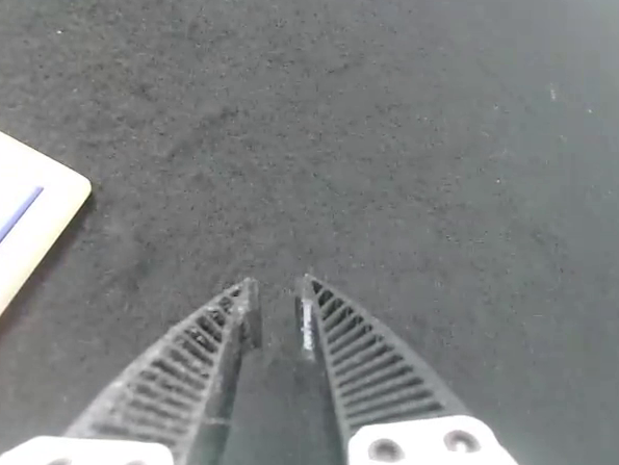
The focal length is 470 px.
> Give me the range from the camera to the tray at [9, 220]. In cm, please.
15
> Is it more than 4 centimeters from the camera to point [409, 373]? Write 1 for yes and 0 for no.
1
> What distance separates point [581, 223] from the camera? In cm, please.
25
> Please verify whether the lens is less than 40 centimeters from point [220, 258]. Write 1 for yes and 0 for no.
1
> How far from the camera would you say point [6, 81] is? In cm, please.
17
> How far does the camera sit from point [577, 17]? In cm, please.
32
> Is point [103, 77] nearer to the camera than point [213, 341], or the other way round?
point [213, 341]
